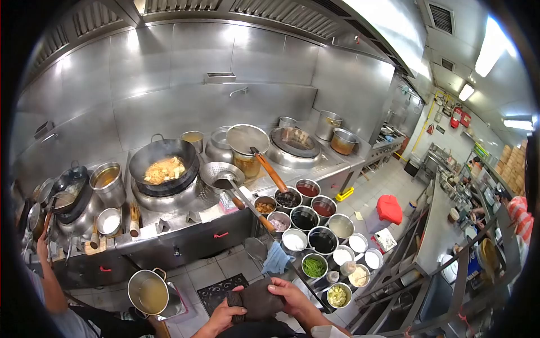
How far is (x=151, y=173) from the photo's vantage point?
869mm

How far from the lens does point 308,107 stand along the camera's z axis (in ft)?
6.838

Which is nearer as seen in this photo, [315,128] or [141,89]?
[141,89]

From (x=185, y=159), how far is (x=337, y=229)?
0.990 meters

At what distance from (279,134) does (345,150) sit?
686 mm

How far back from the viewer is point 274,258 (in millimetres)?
834

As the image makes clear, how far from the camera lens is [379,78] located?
126.5 centimetres

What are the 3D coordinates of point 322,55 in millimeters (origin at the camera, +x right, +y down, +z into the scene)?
(605, -1466, 1739)

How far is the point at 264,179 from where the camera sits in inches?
49.63

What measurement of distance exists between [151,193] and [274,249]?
0.763 meters

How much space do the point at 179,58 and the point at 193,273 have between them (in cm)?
184.5

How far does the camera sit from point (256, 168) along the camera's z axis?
1.196 m

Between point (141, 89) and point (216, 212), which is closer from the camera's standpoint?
point (216, 212)

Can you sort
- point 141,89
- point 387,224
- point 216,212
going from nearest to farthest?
point 216,212, point 141,89, point 387,224

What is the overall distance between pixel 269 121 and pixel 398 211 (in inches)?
71.04

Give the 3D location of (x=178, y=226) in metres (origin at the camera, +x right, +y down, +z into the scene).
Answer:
(-0.490, 0.275, 0.757)

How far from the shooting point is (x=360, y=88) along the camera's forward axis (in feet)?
5.031

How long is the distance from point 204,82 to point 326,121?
4.235 feet

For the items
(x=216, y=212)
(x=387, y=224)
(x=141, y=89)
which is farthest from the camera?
(x=387, y=224)

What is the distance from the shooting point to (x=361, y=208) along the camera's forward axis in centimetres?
224.8

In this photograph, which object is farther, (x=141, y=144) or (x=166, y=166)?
(x=141, y=144)

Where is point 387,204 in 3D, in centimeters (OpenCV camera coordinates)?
(131.3, 36.8, 167.0)

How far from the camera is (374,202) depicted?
2346 millimetres
